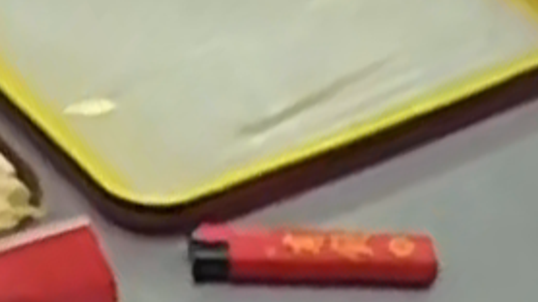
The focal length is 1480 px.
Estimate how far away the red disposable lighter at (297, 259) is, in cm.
47.6
